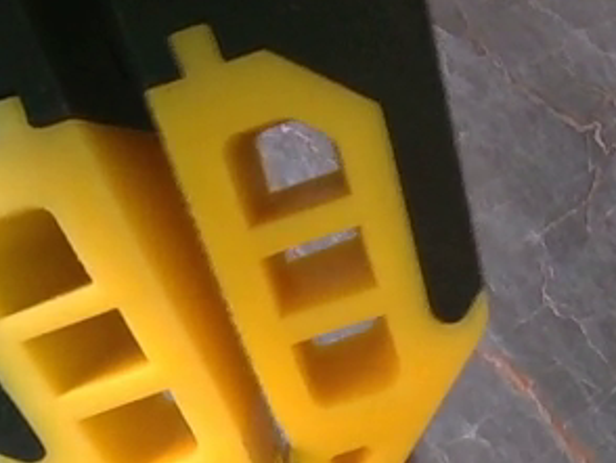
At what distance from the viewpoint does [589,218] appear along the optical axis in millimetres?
308

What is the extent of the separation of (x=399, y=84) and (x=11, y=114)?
0.035 meters

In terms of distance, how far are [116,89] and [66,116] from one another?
0.015 metres

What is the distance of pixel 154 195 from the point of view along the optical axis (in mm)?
88

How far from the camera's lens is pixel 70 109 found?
7.6 cm

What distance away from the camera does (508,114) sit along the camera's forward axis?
33.1cm

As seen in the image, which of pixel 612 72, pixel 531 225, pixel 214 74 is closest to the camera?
pixel 214 74

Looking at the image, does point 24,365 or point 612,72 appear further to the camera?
point 612,72

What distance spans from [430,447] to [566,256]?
88 millimetres

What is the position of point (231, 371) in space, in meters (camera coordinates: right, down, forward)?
(-0.009, 0.016, 0.092)

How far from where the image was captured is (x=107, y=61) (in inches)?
3.54

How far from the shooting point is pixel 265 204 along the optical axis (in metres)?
0.083

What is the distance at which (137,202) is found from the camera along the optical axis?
0.083m

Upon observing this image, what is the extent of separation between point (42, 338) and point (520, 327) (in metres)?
0.234

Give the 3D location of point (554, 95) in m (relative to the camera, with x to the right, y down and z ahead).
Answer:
(0.099, -0.054, 0.332)

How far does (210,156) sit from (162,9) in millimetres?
14

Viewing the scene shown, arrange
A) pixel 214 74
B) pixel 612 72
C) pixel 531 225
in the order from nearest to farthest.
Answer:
pixel 214 74
pixel 531 225
pixel 612 72

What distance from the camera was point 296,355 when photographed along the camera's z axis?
87 mm

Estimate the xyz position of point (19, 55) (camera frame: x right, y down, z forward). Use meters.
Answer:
(-0.026, -0.016, 0.075)

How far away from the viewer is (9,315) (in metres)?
0.082

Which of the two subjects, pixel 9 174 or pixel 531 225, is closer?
pixel 9 174

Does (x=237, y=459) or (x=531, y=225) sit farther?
(x=531, y=225)
